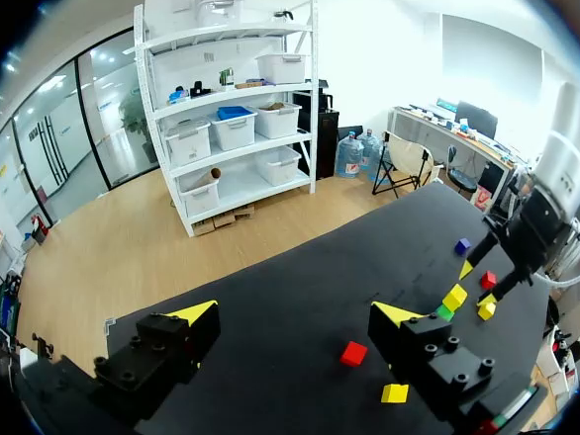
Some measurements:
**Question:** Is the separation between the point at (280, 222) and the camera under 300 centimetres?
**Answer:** Yes.

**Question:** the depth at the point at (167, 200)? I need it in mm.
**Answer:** 1870 millimetres.

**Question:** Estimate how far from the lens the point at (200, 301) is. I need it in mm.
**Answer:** 346 millimetres.

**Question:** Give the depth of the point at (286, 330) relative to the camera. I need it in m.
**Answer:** 0.309 metres.

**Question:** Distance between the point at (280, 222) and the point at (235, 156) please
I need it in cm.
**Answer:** 60.0 centimetres.

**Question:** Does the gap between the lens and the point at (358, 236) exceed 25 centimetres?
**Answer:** Yes.

